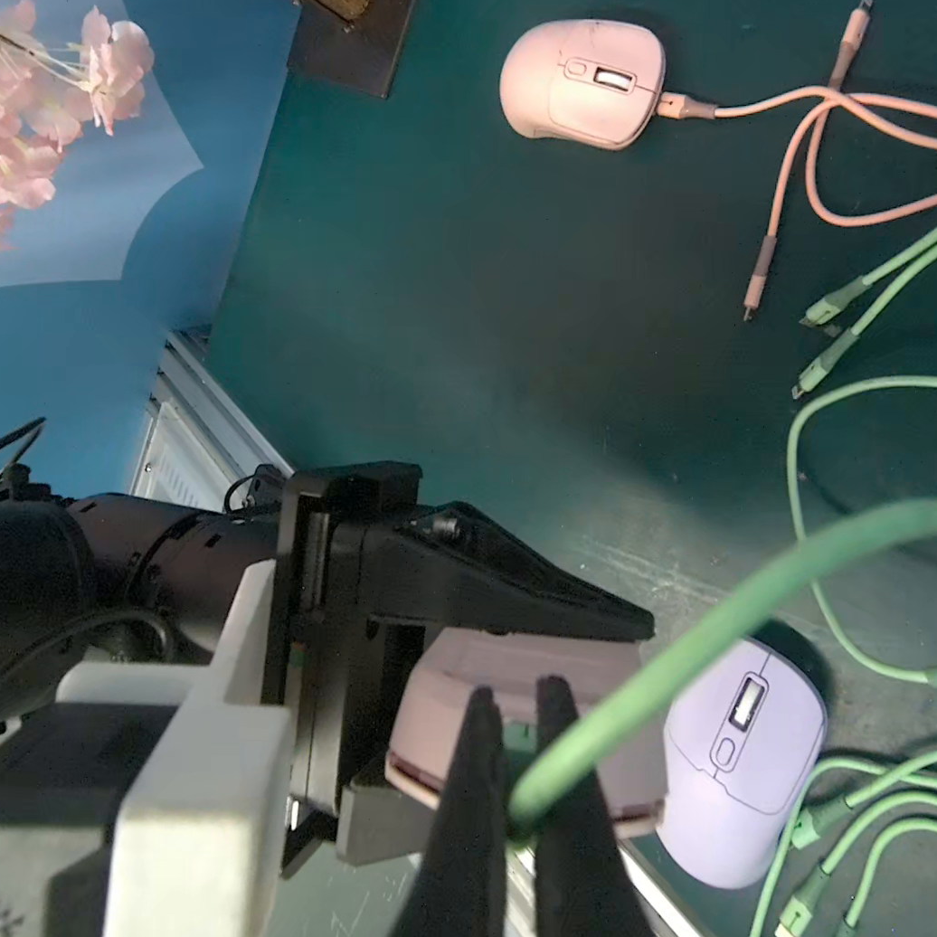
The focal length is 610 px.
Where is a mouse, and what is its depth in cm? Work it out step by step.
Pixel: (744, 727)
Edges: (681, 868), (781, 656)
Span in the image = √((781 - 681)² + (868 - 656)²) = 234 px
Physical span ≈ 9.7 cm
Depth = focal length · physical span / span in the image = 610 · 9.7 / 234 = 25.3 cm
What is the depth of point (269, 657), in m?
0.16
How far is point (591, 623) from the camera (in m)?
0.16
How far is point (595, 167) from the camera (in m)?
0.35
